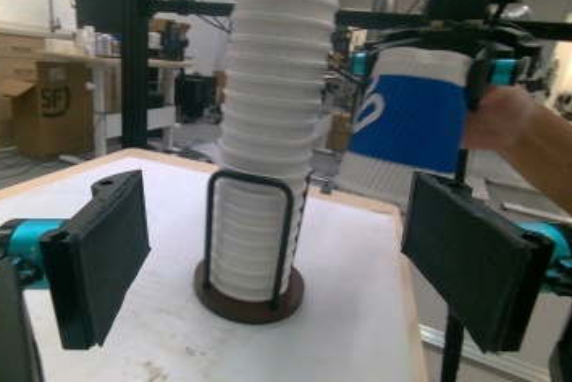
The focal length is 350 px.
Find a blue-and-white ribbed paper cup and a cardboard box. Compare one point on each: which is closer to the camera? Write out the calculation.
Blue-and-white ribbed paper cup: pixel (409, 123), depth ≈ 20.5 cm
Cardboard box: pixel (52, 102), depth ≈ 232.7 cm
Compare the depths: 20.5 < 232.7
Closer to the camera: blue-and-white ribbed paper cup
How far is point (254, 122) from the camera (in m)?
0.260
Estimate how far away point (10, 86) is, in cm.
232.3
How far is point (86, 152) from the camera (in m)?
2.539
